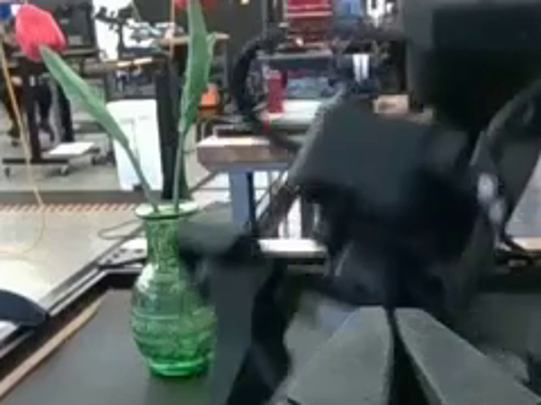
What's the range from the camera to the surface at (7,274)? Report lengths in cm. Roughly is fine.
Its depth is about 403 cm.

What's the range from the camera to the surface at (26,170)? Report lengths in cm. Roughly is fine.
Its depth is about 616 cm.

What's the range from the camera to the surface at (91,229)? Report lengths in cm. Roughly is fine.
Its depth is about 483 cm.

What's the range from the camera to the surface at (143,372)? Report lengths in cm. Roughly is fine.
Its depth is about 63 cm.

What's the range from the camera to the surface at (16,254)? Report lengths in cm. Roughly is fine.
Its depth is about 438 cm.

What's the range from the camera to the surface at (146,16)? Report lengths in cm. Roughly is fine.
Its depth is about 517 cm.

